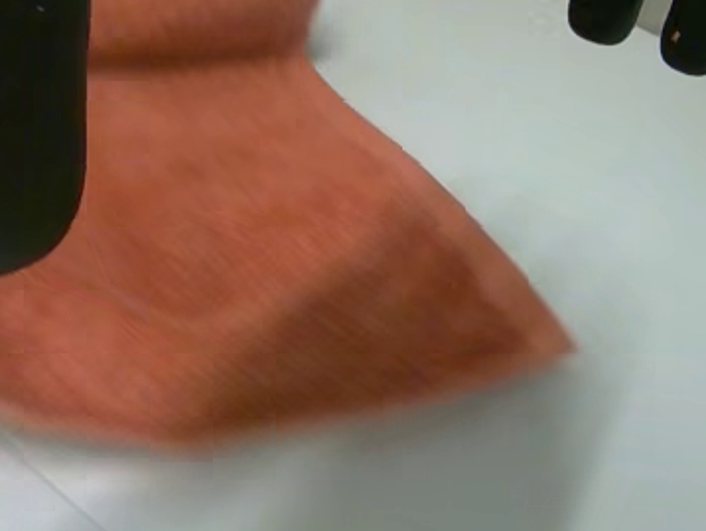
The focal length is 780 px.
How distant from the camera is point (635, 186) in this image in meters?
0.439

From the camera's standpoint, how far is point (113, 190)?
13.76 inches

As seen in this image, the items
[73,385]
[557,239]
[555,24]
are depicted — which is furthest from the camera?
[555,24]

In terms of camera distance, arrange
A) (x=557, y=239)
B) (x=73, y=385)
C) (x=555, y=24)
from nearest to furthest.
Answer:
(x=73, y=385)
(x=557, y=239)
(x=555, y=24)

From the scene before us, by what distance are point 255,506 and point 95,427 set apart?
0.202ft

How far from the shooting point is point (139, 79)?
0.396 metres

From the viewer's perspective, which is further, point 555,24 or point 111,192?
point 555,24

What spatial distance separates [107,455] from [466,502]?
129 millimetres

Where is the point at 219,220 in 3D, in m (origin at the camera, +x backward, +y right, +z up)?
(-0.348, -0.059, 0.021)

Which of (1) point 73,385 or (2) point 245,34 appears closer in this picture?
(1) point 73,385

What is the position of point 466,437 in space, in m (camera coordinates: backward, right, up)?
(-0.312, 0.045, -0.067)

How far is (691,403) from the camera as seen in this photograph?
1.138ft

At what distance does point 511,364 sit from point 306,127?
15.8cm

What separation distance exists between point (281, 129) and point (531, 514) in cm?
21.5

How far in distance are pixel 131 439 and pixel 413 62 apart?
0.895 feet

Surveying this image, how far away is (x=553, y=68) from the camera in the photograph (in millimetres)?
494

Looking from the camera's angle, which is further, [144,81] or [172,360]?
[144,81]

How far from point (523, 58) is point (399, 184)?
17.4cm

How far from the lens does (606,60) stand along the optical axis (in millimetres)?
521

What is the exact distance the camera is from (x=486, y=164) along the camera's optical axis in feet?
1.356

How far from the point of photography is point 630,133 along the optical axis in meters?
0.472

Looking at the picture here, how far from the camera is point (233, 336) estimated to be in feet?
1.017

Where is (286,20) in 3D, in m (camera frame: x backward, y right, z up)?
(-0.432, -0.037, 0.139)
